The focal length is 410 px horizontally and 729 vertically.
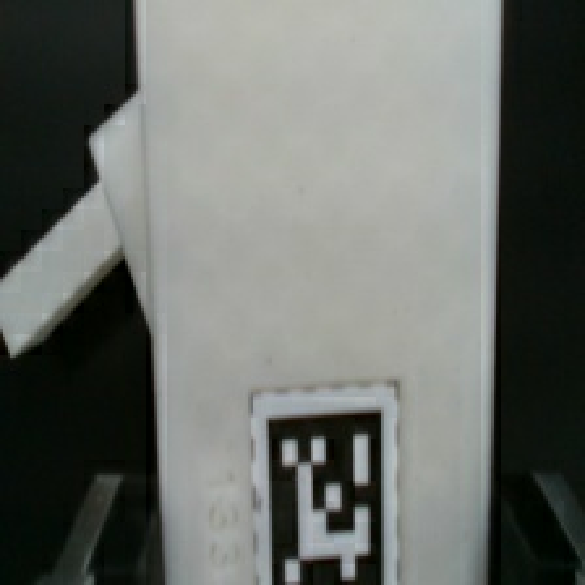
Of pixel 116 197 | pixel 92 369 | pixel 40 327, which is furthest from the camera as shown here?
pixel 92 369

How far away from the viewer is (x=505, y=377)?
0.831ft

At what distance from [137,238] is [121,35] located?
15.4 centimetres

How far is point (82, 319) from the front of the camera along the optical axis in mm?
232

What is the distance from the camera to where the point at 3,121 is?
0.225m

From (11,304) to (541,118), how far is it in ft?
0.973

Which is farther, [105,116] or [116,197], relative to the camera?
[105,116]

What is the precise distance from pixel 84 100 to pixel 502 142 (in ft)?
0.791

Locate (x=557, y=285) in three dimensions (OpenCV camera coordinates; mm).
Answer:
(160, -1, 254)

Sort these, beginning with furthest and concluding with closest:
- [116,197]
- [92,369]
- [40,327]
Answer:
[92,369]
[40,327]
[116,197]

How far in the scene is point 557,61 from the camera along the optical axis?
0.249 meters

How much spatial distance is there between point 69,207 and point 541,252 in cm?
27.7

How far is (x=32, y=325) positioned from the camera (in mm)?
202

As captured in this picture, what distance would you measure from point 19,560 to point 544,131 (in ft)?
1.113

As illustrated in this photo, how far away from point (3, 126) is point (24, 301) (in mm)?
65

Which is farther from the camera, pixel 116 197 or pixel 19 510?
pixel 19 510

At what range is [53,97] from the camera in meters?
0.226

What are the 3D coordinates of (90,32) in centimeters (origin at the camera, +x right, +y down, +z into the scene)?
(-11.3, -7.9, 22.7)

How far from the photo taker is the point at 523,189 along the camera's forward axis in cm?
25.0

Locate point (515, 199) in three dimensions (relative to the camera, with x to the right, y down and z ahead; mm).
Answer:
(132, -30, 250)

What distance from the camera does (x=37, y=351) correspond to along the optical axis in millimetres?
231

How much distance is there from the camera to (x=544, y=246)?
252 mm

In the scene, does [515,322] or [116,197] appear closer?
[116,197]
